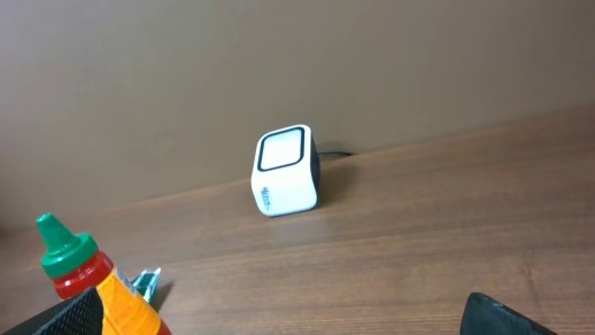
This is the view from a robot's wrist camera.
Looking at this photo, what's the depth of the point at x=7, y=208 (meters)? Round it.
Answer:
0.89
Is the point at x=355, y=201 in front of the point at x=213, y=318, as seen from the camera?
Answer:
No.
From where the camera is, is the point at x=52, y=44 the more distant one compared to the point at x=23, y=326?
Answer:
Yes.
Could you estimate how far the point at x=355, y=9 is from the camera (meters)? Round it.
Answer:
0.53
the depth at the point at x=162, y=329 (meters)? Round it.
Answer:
0.33
